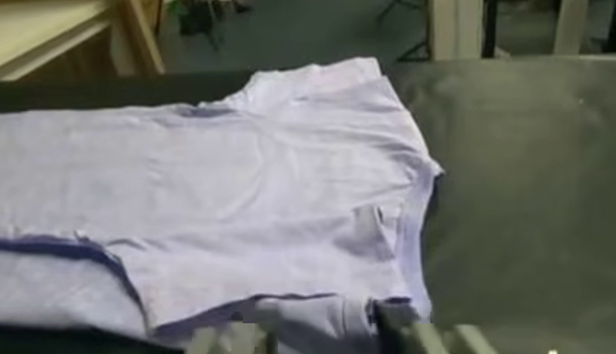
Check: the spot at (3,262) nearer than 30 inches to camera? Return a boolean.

True

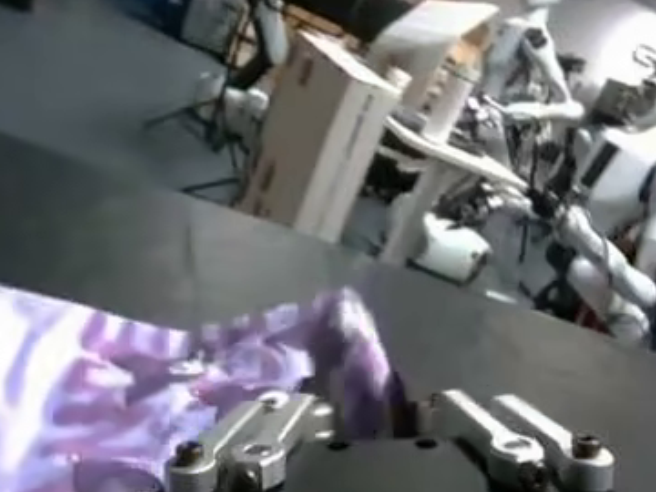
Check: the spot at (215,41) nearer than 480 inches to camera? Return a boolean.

True

